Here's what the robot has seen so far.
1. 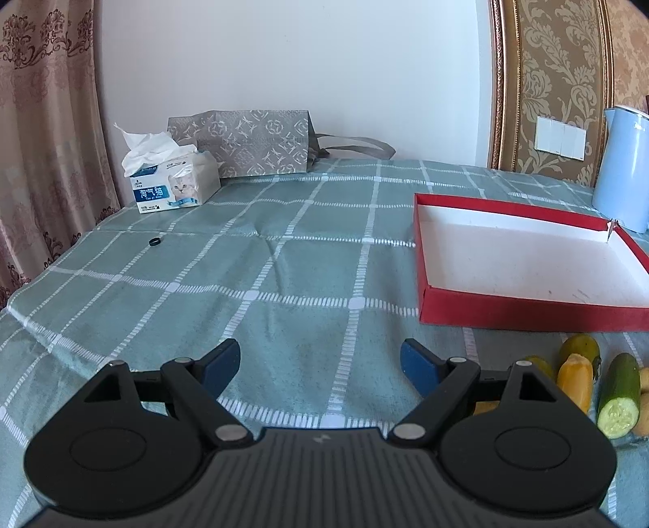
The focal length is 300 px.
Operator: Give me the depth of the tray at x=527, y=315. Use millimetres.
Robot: 185 mm
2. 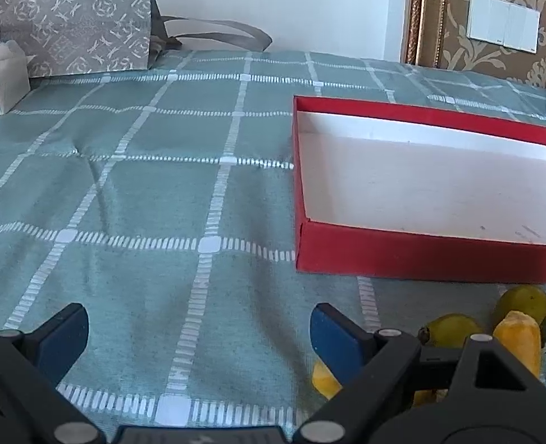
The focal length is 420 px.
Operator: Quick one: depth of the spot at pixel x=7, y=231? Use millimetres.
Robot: 233 mm
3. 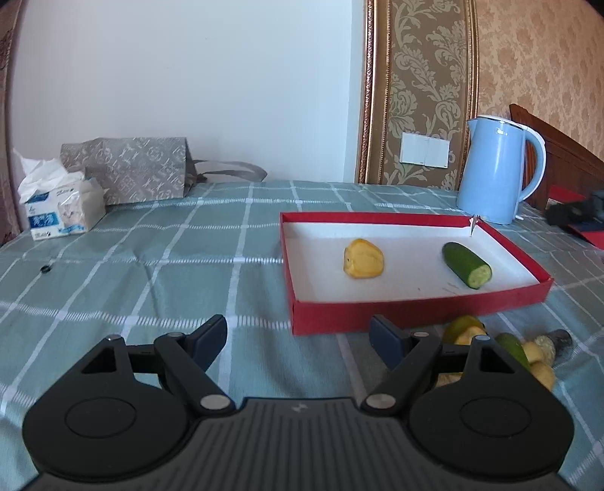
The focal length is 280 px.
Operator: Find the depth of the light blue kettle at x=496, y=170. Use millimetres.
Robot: 477 mm
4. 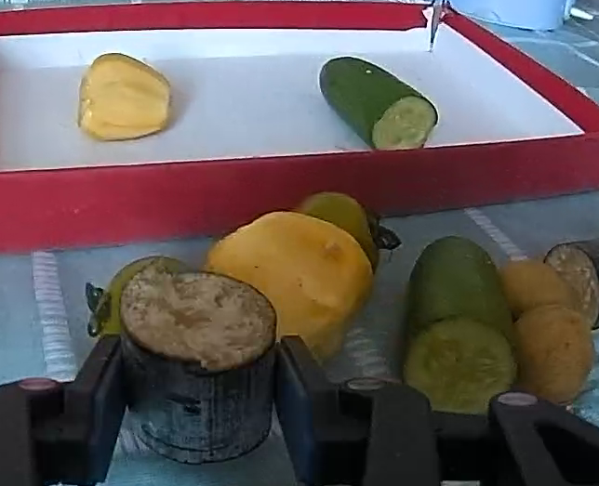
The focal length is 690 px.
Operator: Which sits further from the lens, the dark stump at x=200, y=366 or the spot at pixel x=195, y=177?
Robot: The spot at pixel x=195, y=177
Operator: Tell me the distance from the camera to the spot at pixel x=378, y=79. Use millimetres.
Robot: 327 mm
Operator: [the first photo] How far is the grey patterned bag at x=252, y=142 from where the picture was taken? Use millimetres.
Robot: 512 mm
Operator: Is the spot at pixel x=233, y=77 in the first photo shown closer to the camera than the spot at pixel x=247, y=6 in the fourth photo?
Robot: Nope
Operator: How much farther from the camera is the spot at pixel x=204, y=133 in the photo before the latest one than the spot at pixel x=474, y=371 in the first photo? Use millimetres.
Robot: 639 mm
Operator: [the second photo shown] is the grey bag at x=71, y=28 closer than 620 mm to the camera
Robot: Yep
